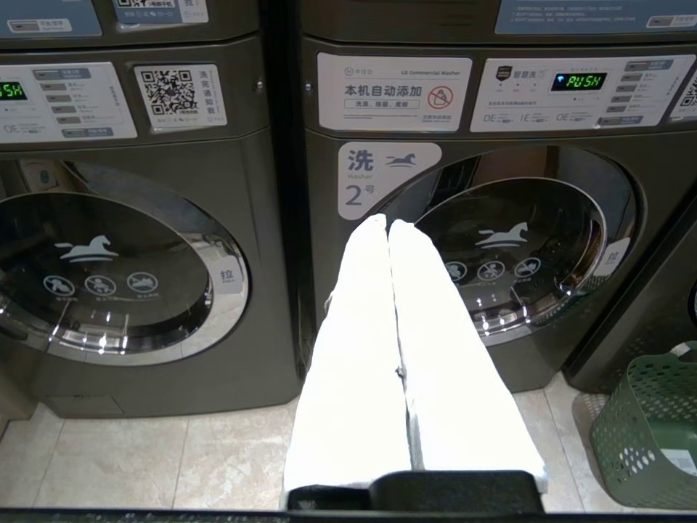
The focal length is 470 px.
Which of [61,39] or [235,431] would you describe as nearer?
[61,39]

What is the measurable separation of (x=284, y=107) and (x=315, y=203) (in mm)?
159

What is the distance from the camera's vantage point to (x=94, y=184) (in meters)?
0.707

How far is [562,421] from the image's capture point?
51.48 inches

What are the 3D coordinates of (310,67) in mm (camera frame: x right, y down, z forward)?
(-48, -246, 616)

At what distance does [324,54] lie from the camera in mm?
592

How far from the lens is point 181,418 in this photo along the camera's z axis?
4.239 ft

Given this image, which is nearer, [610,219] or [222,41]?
[222,41]

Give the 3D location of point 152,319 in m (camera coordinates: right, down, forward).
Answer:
(-0.397, 0.117, 0.975)

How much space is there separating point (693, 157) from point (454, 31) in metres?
0.475

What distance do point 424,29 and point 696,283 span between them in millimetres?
813

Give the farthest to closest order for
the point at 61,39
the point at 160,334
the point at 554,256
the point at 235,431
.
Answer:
the point at 235,431 > the point at 160,334 > the point at 554,256 > the point at 61,39

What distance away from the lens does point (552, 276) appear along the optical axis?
38.41 inches

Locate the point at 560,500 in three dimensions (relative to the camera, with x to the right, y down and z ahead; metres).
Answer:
(0.520, 0.584, 1.170)

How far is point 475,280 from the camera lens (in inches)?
37.49

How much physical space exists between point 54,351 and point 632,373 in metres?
1.305

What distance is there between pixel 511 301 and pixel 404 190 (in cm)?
41.8

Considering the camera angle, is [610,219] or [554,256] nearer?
[610,219]

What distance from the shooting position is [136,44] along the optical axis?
55.7 centimetres

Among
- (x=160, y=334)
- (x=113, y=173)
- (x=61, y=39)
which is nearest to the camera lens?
(x=61, y=39)

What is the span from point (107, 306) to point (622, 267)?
102.1 centimetres

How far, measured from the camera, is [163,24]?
0.545 meters

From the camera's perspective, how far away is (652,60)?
61.4 centimetres
